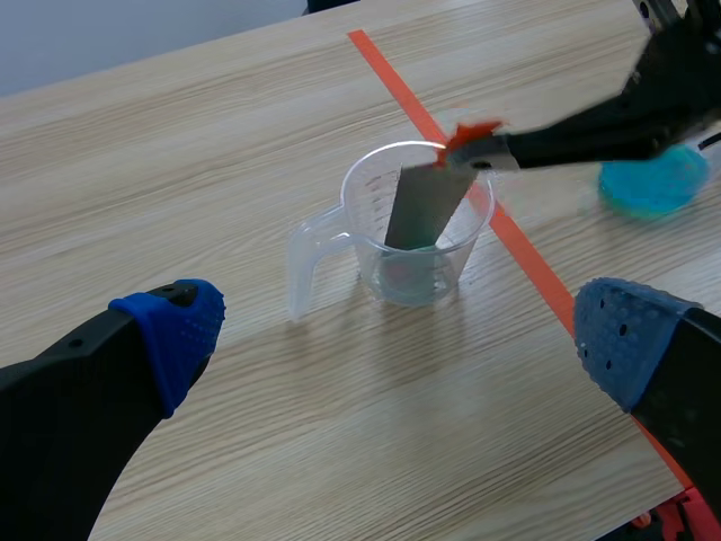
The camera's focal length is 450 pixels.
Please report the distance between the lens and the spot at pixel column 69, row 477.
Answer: 70 millimeters
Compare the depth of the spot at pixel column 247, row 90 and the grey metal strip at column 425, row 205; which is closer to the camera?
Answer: The grey metal strip at column 425, row 205
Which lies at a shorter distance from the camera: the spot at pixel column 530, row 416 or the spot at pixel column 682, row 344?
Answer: The spot at pixel column 682, row 344
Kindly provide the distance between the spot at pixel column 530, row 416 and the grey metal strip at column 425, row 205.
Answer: 152 millimeters
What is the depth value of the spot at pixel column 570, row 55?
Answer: 478 millimeters
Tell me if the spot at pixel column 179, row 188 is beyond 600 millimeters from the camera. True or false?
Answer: False
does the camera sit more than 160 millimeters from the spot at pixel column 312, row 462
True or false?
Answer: True
